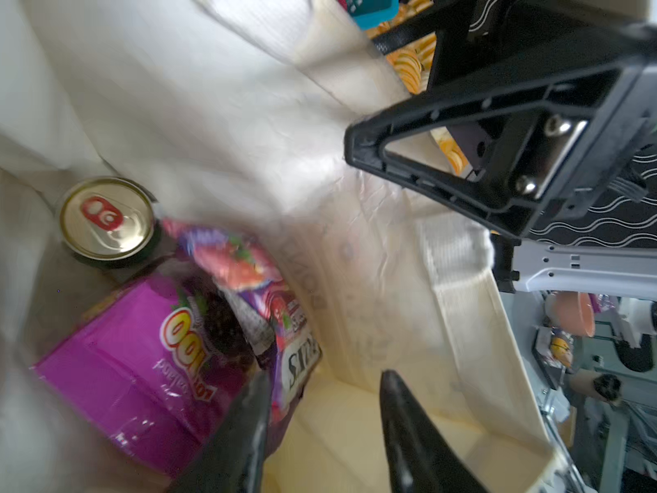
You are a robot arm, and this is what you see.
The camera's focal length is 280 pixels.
> To find the green can at <106, 220> in a copy of this photo flipped top-to-bottom, should you look on the right or left?
left
> If rows were numbered upward starting from the bottom edge, which of the green can at <106, 220> or the purple packet at <131, 354> would be in a lower-numbered row?
the purple packet
